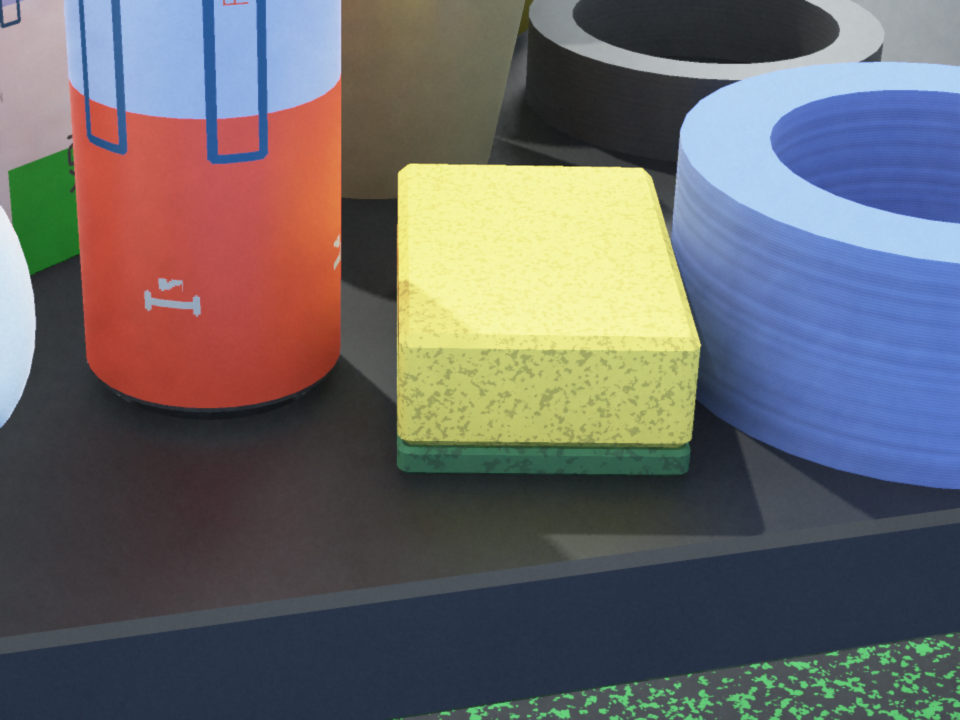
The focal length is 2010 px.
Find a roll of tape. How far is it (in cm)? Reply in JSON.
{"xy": [662, 90], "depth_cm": 53.2}
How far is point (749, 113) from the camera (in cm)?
43.7
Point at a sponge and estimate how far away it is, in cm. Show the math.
Location: (540, 324)
Edges: (397, 318), (693, 321)
Span in pixels = sqrt((693 - 397)**2 + (321 - 318)**2) = 296 px
Actual span ~ 5.7 cm
Depth = focal length * actual span / span in pixels = 2010 * 5.7 / 296 = 38.7 cm
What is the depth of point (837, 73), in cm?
46.2
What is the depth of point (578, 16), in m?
0.586
